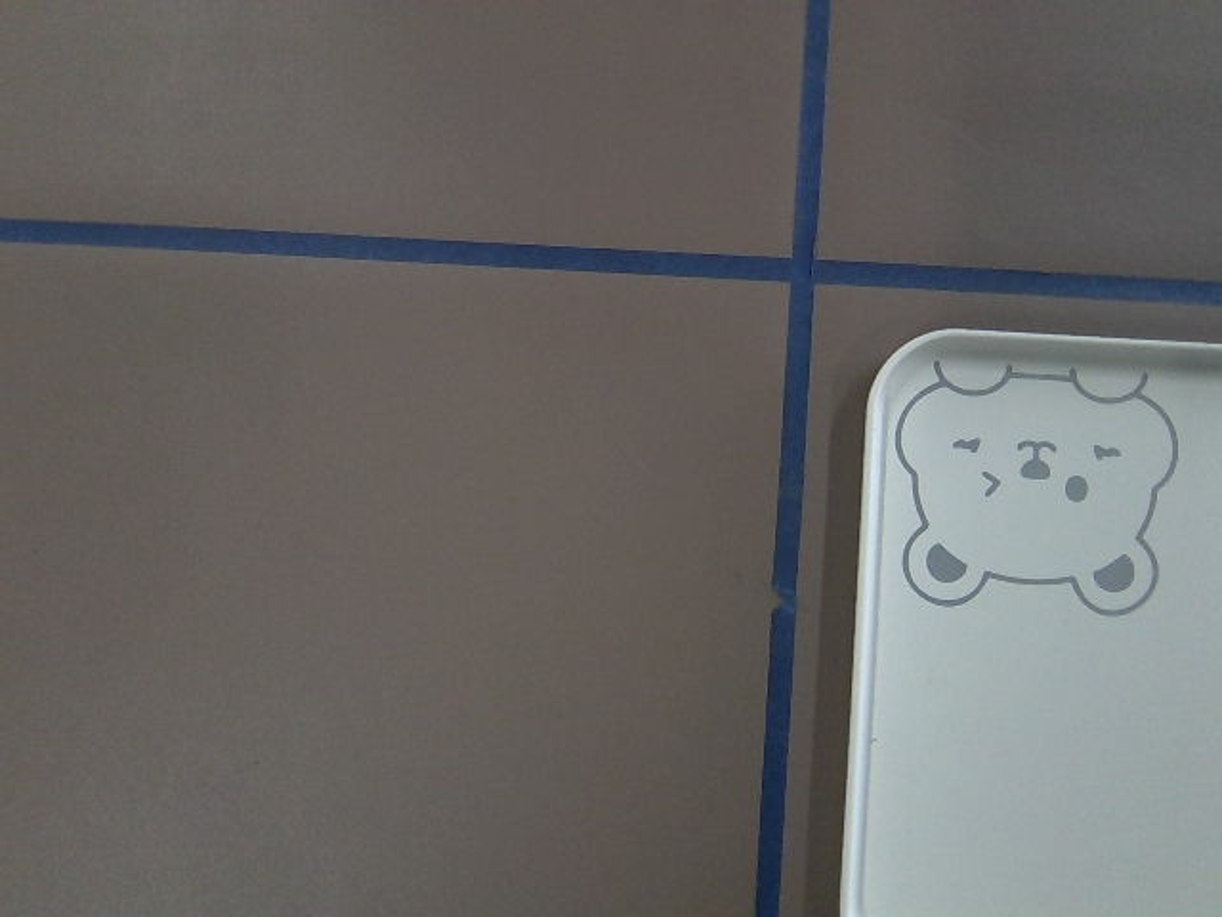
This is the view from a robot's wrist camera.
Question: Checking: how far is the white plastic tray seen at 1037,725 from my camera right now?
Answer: The distance from the camera to the white plastic tray seen at 1037,725 is 35.8 centimetres.

